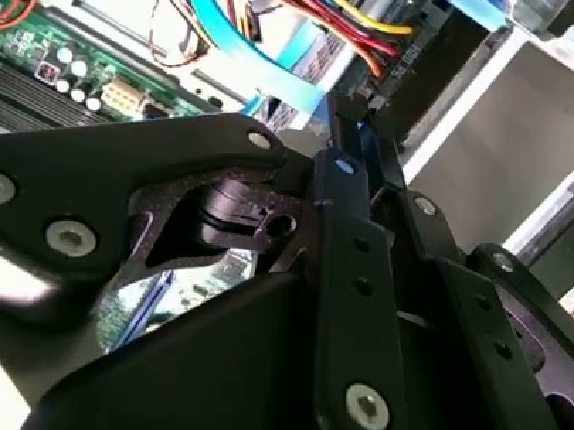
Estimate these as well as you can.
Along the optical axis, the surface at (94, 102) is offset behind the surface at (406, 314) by 0.208 meters.
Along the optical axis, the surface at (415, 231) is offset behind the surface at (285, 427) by 0.048 meters.
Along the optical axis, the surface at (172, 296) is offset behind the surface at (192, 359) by 0.316 meters.
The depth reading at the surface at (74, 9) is 0.299 meters.
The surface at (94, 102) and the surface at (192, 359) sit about 0.265 meters from each other.
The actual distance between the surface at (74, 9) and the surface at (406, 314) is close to 0.275 meters.
